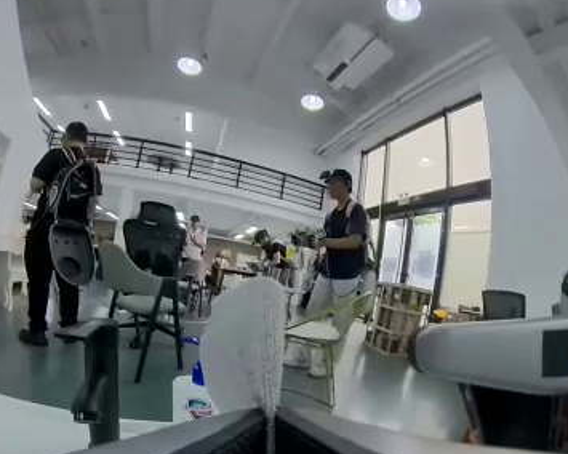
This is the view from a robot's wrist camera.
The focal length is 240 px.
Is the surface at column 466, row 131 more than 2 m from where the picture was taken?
yes
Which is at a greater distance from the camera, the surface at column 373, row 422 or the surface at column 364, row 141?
surface at column 364, row 141
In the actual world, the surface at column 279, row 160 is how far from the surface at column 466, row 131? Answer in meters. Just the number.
4.6
